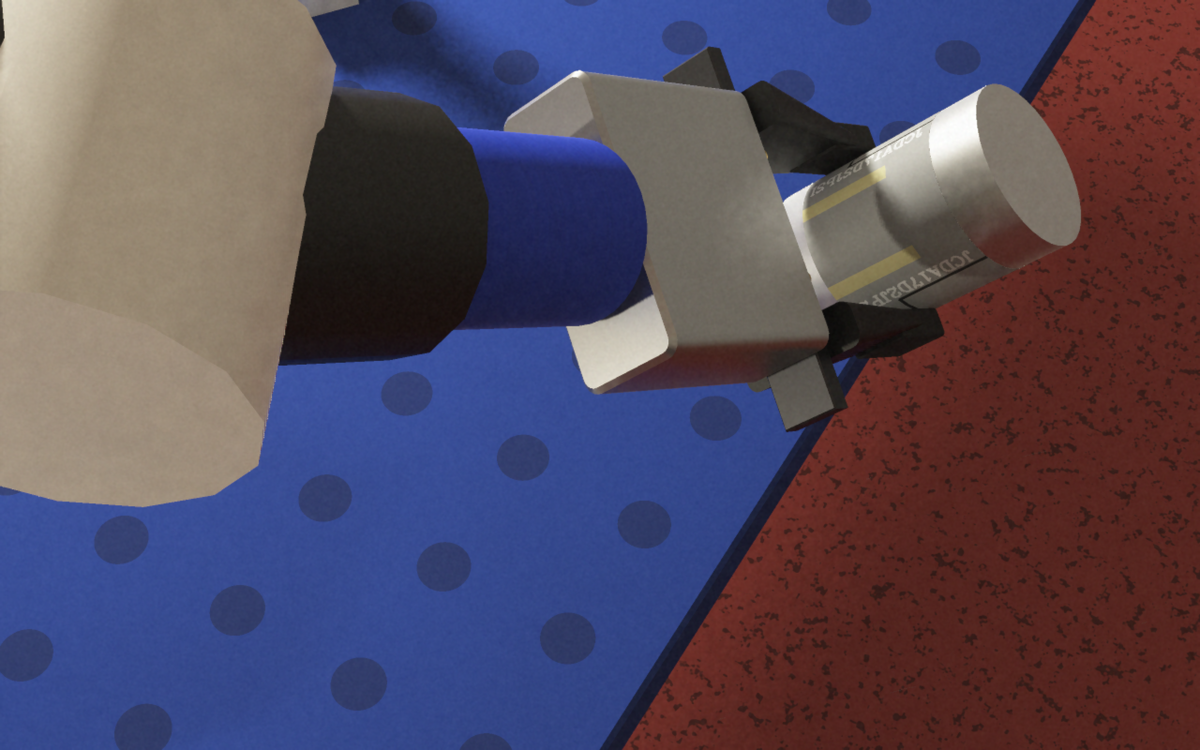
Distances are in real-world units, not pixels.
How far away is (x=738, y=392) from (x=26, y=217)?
17.57 inches

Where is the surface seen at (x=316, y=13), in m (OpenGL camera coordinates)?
(-0.124, 0.158, -0.796)

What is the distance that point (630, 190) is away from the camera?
1.314ft

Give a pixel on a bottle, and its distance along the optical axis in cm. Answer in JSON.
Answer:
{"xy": [938, 207], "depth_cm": 47.9}

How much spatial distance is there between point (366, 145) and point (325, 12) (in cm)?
48.3

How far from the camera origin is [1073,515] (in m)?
1.622

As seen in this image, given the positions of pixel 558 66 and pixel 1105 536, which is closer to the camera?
pixel 558 66

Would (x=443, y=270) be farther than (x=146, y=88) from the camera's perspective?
Yes

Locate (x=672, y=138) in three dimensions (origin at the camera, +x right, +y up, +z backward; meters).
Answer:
(0.017, 0.056, -0.432)

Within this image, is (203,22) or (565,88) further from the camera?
(565,88)

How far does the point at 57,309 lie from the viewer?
0.274m

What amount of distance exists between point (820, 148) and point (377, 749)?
10.48 inches

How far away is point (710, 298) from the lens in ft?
1.373

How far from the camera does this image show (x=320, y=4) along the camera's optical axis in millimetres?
793

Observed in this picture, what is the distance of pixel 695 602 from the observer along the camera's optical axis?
655mm

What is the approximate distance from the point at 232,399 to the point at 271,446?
39.8 centimetres

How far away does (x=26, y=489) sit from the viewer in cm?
32.8

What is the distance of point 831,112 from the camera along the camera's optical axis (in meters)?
0.772
